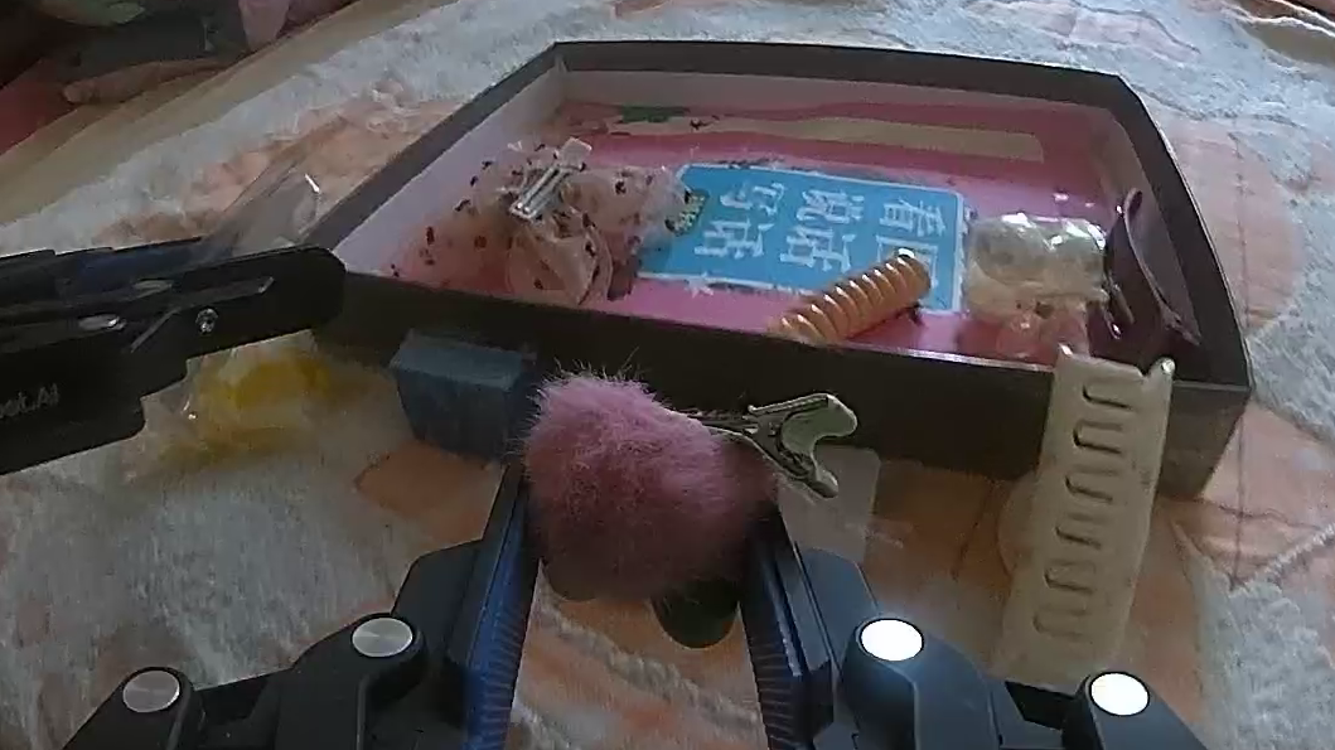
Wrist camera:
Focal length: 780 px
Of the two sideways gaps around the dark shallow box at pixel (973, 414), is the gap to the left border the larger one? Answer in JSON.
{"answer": "yes"}
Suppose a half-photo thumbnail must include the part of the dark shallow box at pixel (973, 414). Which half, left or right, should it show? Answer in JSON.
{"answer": "right"}
